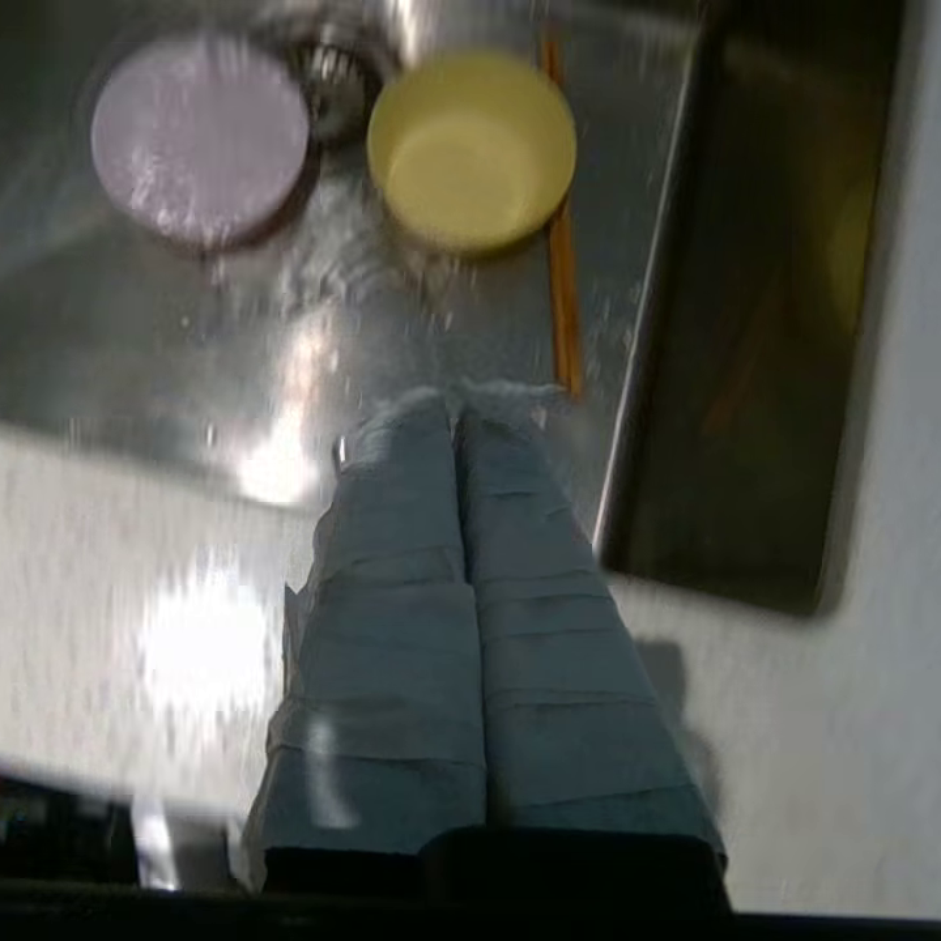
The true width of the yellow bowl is 0.12 metres.
